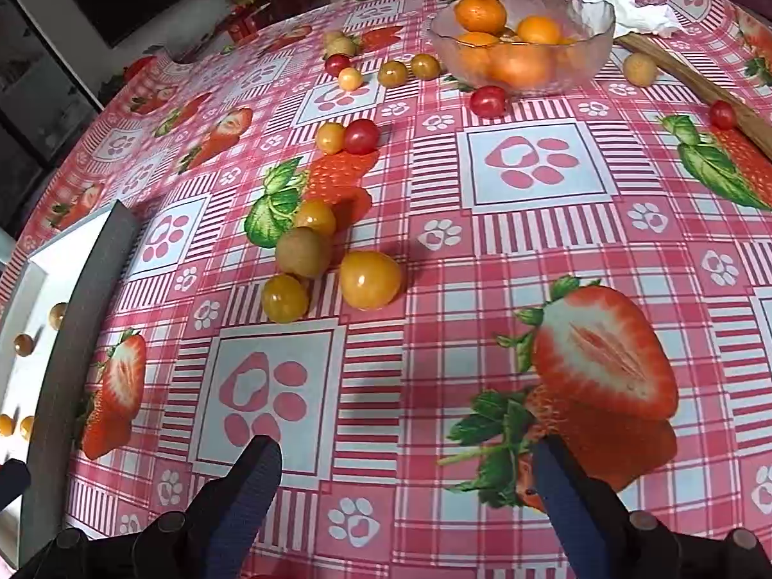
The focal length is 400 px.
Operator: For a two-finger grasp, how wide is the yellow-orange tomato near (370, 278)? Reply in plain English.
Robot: Somewhere near 0.9in.
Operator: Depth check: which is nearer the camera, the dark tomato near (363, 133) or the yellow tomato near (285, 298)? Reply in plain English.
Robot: The nearer one is the yellow tomato.
